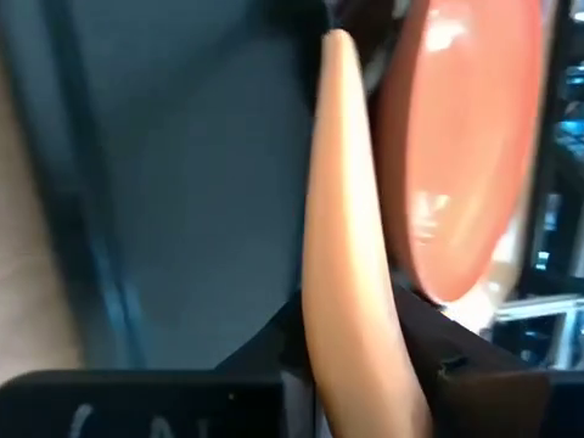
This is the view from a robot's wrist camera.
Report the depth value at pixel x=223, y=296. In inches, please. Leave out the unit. 6.3
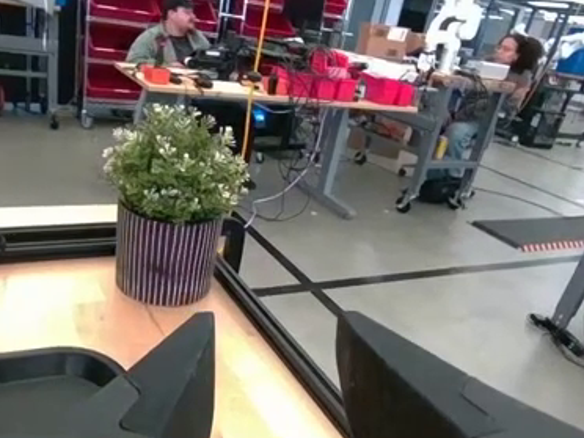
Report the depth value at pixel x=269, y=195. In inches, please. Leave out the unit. 135.9
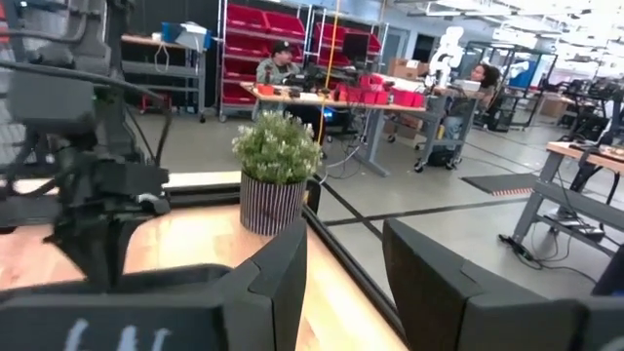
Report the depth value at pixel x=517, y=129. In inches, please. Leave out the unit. 193.0
